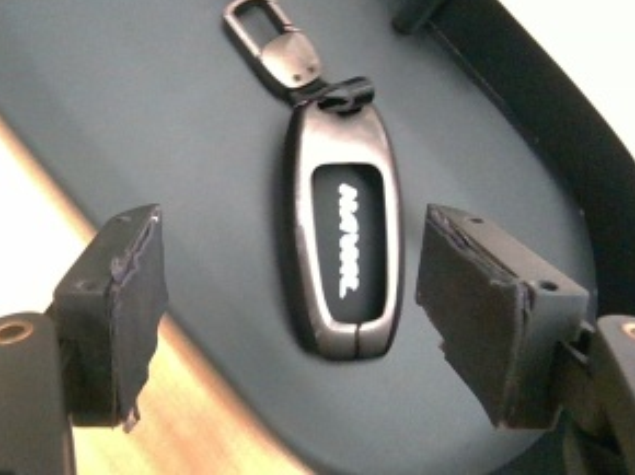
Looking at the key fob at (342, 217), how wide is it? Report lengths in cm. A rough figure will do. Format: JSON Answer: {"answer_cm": 4}
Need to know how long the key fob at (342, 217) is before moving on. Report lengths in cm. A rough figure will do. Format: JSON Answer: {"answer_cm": 8}
